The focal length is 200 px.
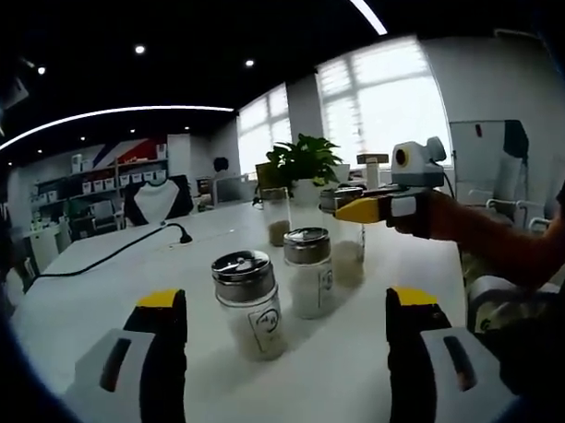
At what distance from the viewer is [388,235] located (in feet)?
1.25

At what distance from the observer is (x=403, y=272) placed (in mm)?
226

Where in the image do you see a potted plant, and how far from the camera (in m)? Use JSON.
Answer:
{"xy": [306, 163], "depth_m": 0.943}

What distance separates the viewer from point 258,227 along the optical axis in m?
0.61

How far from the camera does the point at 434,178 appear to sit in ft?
0.64

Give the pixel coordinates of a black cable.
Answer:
(114, 252)

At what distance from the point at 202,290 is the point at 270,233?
0.660 feet

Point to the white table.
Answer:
[97,291]

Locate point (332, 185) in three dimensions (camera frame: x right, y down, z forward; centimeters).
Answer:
(26.6, -13.7, 100.0)

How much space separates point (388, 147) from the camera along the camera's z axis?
6.603 ft

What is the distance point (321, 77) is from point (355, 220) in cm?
306.5

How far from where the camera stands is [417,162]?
0.20 metres

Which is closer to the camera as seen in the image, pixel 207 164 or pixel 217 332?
pixel 217 332

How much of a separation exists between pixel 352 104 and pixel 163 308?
278.0 centimetres

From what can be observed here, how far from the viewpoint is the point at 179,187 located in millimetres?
1069

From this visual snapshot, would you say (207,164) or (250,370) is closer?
(250,370)

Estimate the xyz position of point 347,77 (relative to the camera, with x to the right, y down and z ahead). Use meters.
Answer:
(0.898, -1.864, 2.129)

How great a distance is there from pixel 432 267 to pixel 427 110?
2.29 metres

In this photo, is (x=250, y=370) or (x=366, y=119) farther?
(x=366, y=119)

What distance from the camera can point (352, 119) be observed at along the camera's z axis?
89.25 inches
